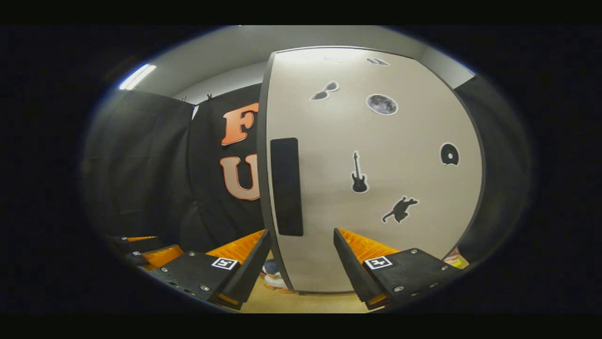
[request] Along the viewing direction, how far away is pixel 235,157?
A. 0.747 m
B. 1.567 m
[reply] A
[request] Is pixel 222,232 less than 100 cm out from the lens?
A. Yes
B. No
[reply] A
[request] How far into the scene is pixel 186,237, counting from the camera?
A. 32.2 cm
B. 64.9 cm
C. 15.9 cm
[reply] B
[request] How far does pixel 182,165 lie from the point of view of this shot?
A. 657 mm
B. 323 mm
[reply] A
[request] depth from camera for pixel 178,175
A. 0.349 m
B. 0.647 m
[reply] B
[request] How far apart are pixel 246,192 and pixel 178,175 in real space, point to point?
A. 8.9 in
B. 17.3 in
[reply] B
